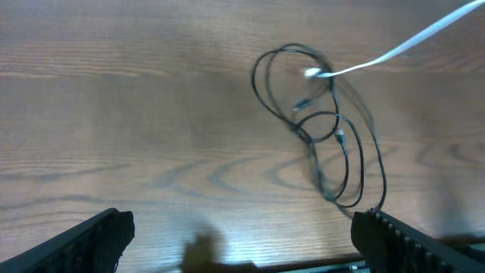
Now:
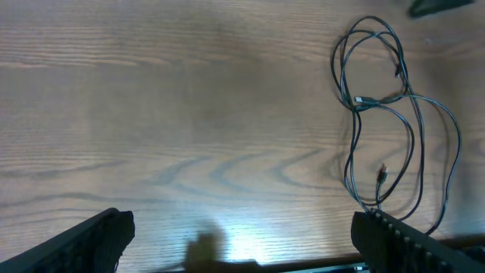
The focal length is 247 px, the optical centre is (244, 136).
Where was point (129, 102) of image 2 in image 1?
[131, 110]
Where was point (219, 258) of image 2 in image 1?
[217, 259]
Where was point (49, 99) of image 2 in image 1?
[55, 107]
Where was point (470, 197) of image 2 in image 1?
[454, 198]
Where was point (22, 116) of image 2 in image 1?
[28, 122]
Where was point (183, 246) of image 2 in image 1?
[180, 248]
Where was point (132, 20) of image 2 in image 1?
[136, 36]
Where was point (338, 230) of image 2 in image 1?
[332, 231]
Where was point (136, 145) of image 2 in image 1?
[137, 149]
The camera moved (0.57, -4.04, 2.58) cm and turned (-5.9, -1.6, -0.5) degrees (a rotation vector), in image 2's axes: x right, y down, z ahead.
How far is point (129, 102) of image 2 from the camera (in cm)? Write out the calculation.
Match in image 1: (131, 110)
Lens distortion: small
Corrected for the turn = (131, 110) rotated by (5.9, 1.6, 0.5) degrees = (138, 83)
Disparity in y = 83 − 102 = -19 px
Pixels from centre = 83 − 136 = -53 px
Depth = (focal length × move down − pixels from centre × move ahead) / disparity = (247 × (-4.04) − (-53) × 2.58) / (-19) = (-997.88 − (-136.74)) / (-19) = -861.14 / (-19) = 45.3 cm
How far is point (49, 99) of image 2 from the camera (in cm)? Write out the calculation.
Match in image 1: (55, 107)
Lens distortion: small
Corrected for the turn = (55, 107) rotated by (5.9, 1.6, 0.5) degrees = (63, 80)
Disparity in y = 80 − 99 = -19 px
Pixels from centre = 80 − 136 = -56 px
Depth = (focal length × move down − pixels from centre × move ahead) / disparity = (247 × (-4.04) − (-56) × 2.58) / (-19) = (-997.88 − (-144.48)) / (-19) = -853.4 / (-19) = 44.9 cm
